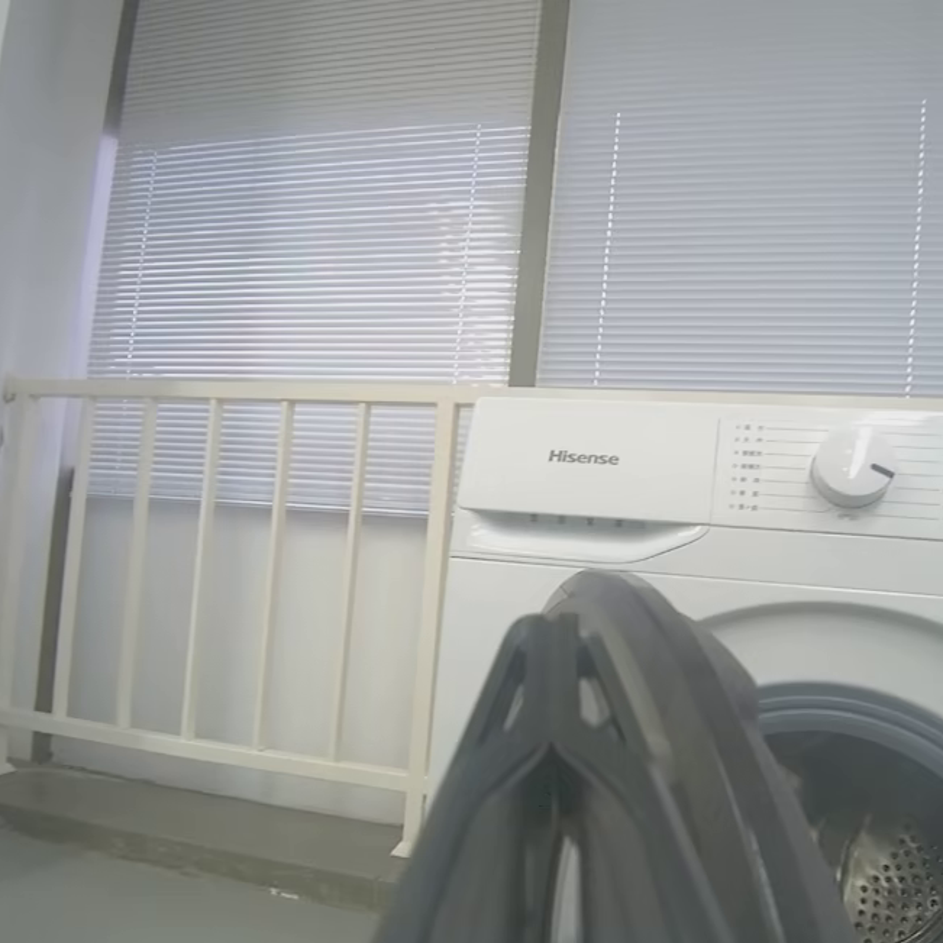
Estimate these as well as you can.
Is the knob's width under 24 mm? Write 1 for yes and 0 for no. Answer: 0
